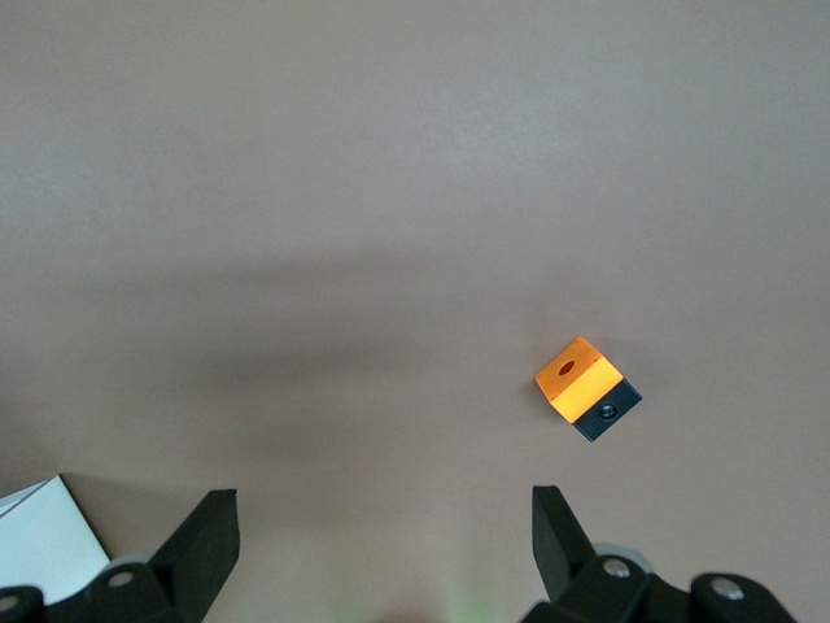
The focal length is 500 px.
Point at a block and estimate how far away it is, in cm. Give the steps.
Position in the image: (580, 383)
Edges: (557, 357), (615, 421)
Size in pixels = √((615 - 557)² + (421 - 357)²) = 86 px
True size ≈ 9.2 cm
Distance = focal length × true size / size in pixels = 500 × 9.2 / 86 = 53.5 cm
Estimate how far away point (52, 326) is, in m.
0.57
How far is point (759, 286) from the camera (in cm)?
55.9
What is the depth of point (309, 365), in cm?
58.1
